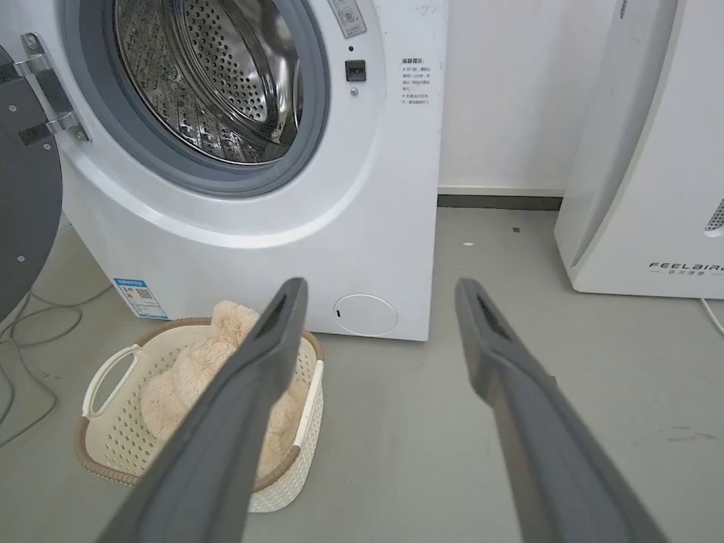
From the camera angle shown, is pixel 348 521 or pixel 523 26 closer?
pixel 348 521

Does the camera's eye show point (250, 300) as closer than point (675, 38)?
No

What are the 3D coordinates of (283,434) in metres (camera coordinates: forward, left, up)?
(0.513, 0.107, -0.224)

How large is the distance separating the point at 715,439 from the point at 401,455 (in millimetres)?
477

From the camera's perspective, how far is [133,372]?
56.0 centimetres

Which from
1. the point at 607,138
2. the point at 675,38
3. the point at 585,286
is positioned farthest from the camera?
the point at 585,286

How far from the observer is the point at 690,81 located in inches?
18.02

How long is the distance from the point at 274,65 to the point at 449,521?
33.69 inches

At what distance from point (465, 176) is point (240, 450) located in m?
1.01

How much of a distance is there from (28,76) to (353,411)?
2.135ft

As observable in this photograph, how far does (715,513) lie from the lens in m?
0.46

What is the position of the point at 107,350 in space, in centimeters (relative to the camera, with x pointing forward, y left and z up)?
(77.4, 52.5, -16.3)

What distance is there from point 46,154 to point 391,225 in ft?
1.55

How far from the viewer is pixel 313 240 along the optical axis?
1.847 feet

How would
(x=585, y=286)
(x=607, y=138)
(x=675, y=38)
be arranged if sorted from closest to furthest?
(x=675, y=38)
(x=607, y=138)
(x=585, y=286)

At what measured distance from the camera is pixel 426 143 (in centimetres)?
43.3

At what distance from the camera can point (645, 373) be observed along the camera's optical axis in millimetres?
620

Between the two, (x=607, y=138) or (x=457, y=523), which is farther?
(x=607, y=138)

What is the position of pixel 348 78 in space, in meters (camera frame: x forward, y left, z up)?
(0.418, 0.015, 0.220)

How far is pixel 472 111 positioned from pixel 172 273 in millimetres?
745

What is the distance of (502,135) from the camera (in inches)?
35.35

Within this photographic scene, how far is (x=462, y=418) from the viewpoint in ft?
1.96

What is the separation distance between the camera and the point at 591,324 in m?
0.71
